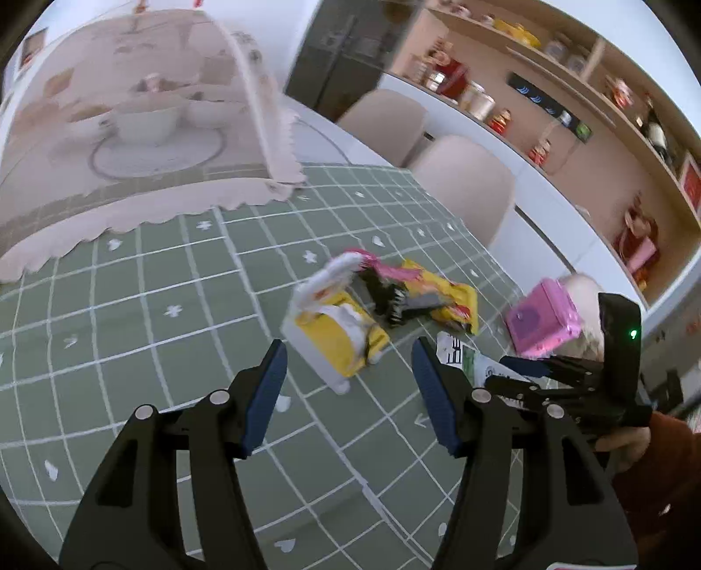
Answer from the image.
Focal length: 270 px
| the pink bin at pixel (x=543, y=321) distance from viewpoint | 27.4 centimetres. |
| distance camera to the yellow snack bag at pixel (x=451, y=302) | 29.8 centimetres. |
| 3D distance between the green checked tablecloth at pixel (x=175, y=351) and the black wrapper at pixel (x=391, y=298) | 19.0 centimetres. |
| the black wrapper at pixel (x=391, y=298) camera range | 25.1 centimetres. |
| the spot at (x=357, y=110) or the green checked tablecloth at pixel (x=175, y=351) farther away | The spot at (x=357, y=110). |
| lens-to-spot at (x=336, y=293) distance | 21.3 centimetres. |
